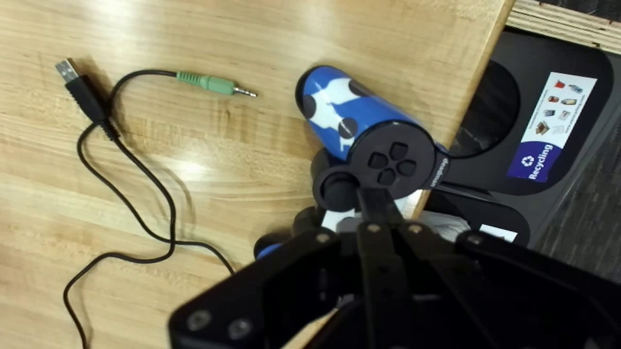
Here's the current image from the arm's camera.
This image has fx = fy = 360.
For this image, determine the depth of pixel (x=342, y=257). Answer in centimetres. 12.0
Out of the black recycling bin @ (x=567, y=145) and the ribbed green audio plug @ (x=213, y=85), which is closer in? ribbed green audio plug
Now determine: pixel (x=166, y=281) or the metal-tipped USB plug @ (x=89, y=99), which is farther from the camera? pixel (x=166, y=281)
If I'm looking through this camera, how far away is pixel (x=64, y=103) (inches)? 9.9
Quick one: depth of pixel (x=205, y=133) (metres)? 0.245
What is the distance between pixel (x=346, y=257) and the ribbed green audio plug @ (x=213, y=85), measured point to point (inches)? 5.9
